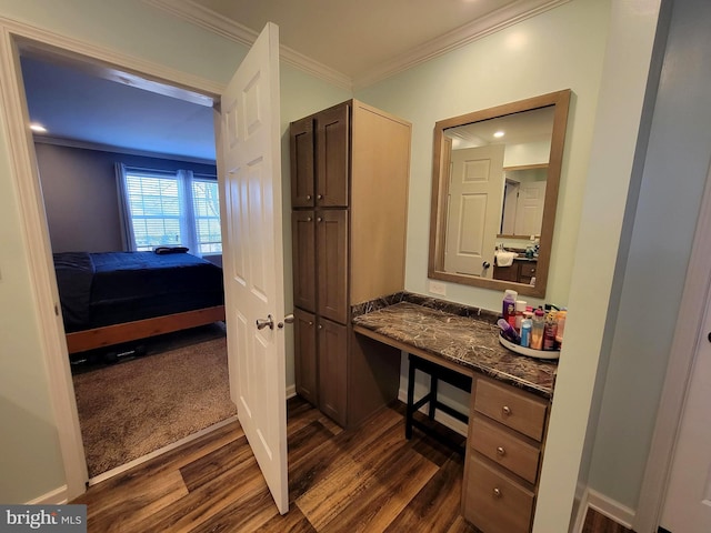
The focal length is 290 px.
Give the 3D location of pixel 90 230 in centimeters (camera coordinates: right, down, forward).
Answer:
(-438, -60, 482)

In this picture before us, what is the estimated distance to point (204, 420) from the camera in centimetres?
205

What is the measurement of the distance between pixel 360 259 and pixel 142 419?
6.24ft

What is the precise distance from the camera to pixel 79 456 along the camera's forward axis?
4.82ft

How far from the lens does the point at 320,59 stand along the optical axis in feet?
6.68

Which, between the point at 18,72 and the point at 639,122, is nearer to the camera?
the point at 639,122

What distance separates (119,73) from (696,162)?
256 cm

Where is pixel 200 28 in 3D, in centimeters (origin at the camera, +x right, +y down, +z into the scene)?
(-86, -131, 161)

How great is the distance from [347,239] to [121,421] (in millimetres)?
2011

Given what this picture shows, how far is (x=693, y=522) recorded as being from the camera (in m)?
1.23

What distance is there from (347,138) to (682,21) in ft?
4.65

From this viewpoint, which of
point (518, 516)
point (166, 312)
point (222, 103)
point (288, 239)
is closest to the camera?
point (518, 516)

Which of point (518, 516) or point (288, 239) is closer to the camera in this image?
point (518, 516)

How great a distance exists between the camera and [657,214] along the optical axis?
3.92ft

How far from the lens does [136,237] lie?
17.0 feet

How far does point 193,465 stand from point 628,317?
2378 mm

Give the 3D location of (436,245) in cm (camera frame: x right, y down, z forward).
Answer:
(54, -14, 196)

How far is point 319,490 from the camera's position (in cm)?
154

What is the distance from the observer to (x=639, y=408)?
130 cm

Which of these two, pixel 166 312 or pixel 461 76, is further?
pixel 166 312

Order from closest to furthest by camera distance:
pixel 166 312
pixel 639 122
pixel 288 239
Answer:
pixel 639 122, pixel 288 239, pixel 166 312

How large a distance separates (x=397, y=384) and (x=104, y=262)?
357cm

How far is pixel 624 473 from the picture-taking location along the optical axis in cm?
136
